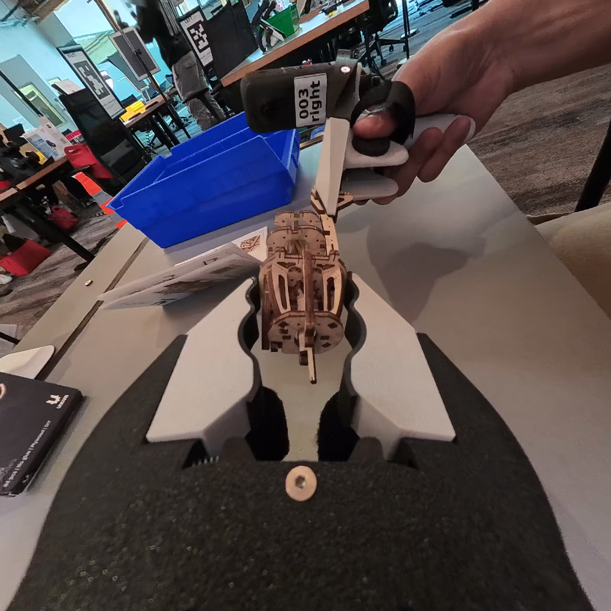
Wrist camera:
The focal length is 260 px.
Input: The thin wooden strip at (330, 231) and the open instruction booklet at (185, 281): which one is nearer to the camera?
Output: thin wooden strip
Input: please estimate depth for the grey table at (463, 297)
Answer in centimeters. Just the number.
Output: 19.8
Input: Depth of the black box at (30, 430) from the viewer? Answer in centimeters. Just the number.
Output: 24.6
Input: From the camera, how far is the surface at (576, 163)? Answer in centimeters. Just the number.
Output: 108.1
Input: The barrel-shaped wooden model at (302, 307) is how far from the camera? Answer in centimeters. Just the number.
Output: 11.3
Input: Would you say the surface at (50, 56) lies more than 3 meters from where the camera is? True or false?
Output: true
